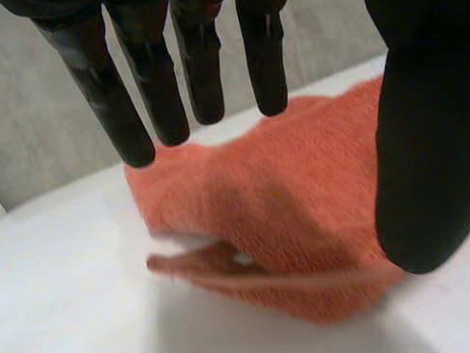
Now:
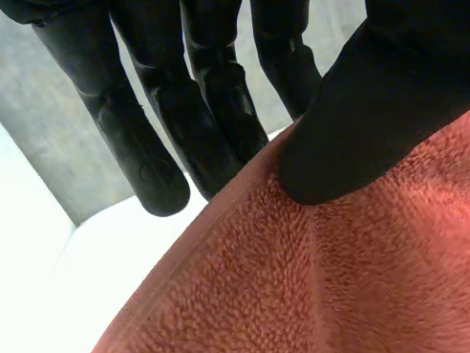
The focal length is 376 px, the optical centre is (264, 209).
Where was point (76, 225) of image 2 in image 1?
[7, 211]
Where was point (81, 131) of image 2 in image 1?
[16, 110]
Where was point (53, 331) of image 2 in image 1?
out of view
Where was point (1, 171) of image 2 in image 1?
out of view
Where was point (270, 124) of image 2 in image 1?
hidden
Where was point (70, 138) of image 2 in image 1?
[3, 118]
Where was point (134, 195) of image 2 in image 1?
[73, 183]
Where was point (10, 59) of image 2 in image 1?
out of view
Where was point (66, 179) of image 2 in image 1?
out of view
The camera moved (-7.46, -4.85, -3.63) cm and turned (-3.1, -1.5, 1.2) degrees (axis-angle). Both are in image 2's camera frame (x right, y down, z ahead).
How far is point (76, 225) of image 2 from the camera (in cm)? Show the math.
Match in image 1: (7, 211)
Lens distortion: small
With the camera's turn undone = (7, 211) rotated by (3.1, 1.5, -1.2) degrees = (21, 196)
Disparity in x = 21 - 76 = -55 px
Pixels from centre = 21 - 264 = -243 px
Depth = (focal length * move right - pixels from centre * move ahead) / disparity = (376 * (-7.46) - (-243) * (-3.63)) / (-55) = (-2804.96 - 882.09) / (-55) = -3687.05 / (-55) = 67.0 cm
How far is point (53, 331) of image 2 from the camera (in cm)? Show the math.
Match in image 1: out of view, so can't triangulate
Depth by eye ~ 39.3 cm
